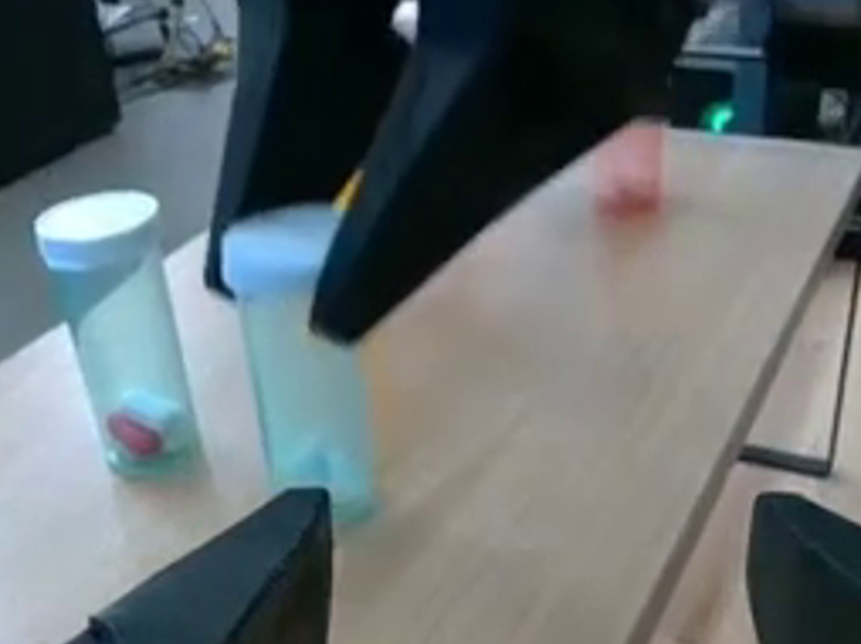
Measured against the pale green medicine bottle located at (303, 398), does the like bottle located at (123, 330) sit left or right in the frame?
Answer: left
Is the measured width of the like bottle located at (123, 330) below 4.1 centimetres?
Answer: yes
